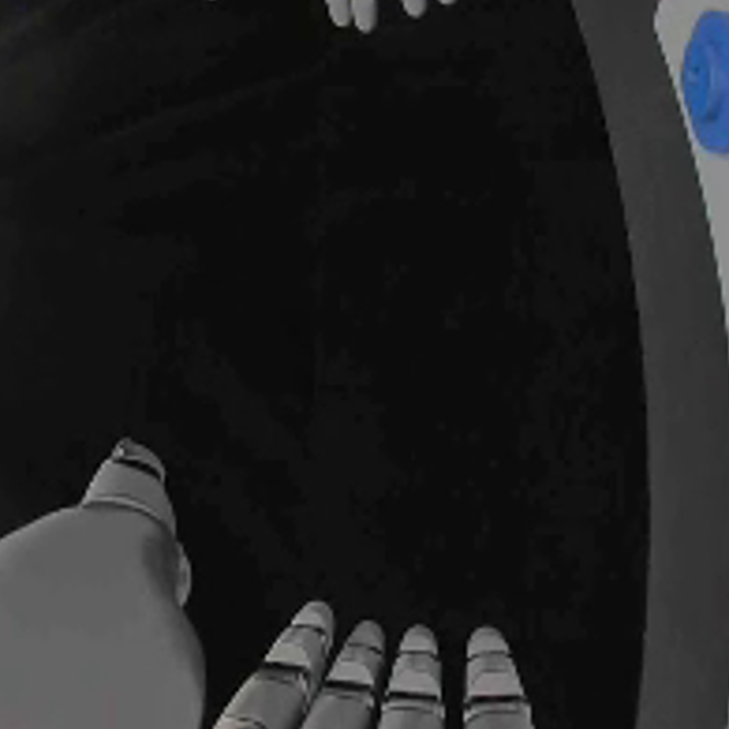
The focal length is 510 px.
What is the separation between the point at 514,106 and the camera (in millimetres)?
722

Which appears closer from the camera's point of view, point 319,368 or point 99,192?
point 319,368

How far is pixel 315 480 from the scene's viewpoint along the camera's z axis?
2.078 feet

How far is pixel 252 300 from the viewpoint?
2.331 feet

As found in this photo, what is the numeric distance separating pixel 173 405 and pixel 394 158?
0.422 meters

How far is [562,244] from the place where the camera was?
2.164ft

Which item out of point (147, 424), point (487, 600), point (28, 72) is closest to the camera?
point (487, 600)

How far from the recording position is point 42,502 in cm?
68.0

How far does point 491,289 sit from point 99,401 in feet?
1.888

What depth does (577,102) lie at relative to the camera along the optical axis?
0.705m

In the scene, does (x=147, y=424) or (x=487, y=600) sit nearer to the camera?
(x=487, y=600)

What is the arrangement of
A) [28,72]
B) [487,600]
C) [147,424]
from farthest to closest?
[28,72] → [147,424] → [487,600]

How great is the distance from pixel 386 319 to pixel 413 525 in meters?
0.208

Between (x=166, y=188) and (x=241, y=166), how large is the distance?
134 mm

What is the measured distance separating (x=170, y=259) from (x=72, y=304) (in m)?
0.194

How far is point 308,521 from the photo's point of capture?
620mm

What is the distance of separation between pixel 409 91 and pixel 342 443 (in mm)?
432

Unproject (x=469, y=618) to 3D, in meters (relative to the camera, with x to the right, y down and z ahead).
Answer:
(0.128, 0.222, 0.563)

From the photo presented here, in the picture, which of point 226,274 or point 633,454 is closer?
point 633,454

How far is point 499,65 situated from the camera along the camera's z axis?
74.5 cm

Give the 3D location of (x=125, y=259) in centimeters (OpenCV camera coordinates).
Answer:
(-37.8, -14.7, 77.2)

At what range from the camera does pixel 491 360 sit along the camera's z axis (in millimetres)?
638

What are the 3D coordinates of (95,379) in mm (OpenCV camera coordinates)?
(-413, 11, 722)
